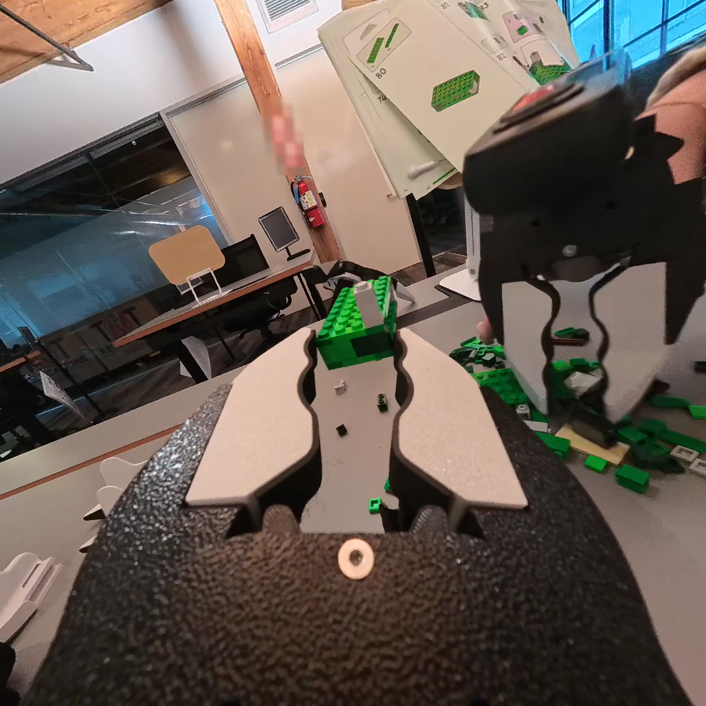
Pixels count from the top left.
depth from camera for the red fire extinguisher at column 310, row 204 220.2 centimetres
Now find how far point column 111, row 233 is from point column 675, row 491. 480.5 centimetres
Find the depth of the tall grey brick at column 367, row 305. 12.0 centimetres
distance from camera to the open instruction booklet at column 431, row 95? 29.2 centimetres
